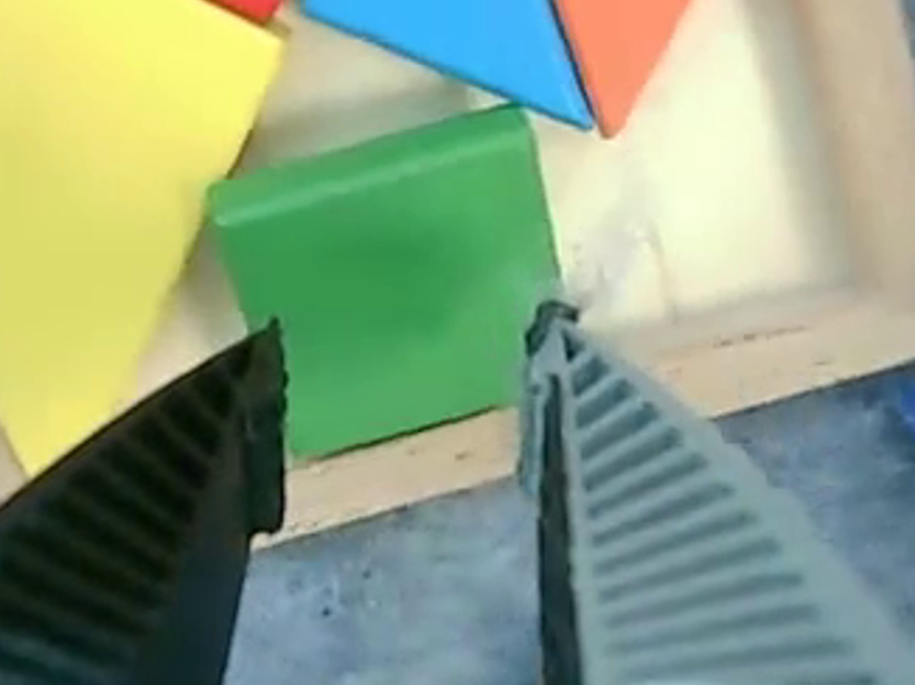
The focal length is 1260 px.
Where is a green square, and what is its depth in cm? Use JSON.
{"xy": [397, 251], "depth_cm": 13.4}
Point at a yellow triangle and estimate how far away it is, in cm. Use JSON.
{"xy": [46, 105], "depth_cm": 13.4}
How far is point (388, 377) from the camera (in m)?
0.140
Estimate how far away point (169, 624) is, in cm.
9.1
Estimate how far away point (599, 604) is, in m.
0.087
